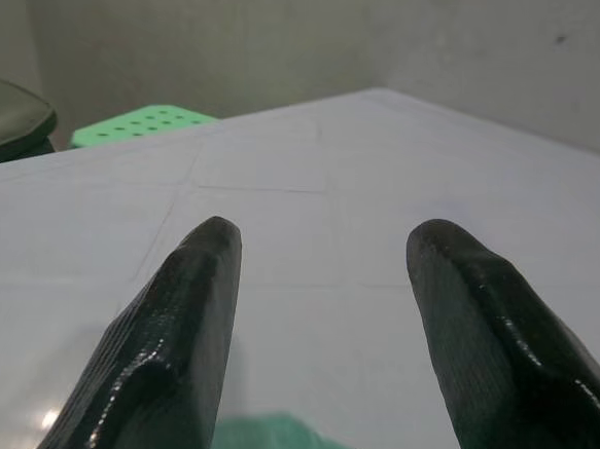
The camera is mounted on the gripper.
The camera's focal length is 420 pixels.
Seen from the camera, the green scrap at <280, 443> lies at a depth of 15.0 centimetres.
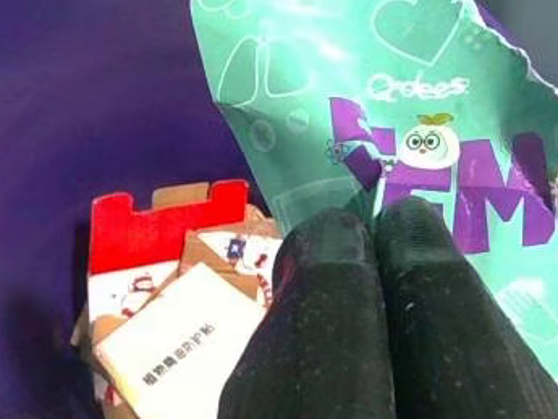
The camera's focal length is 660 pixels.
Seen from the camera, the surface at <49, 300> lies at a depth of 40.8 centimetres.
